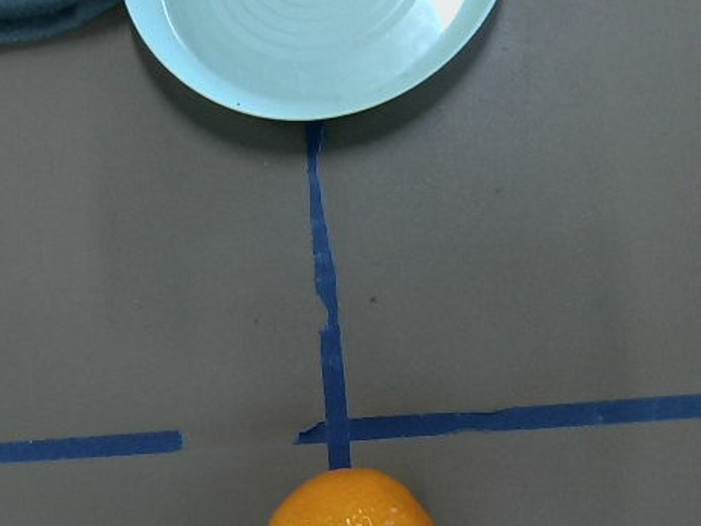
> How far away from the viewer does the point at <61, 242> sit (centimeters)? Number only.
34
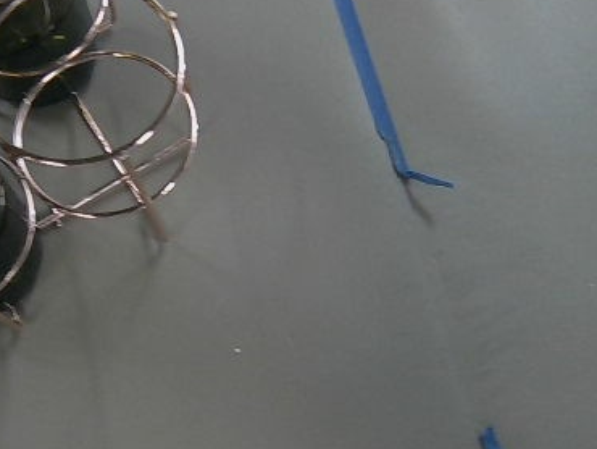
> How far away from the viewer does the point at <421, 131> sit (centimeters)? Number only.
42
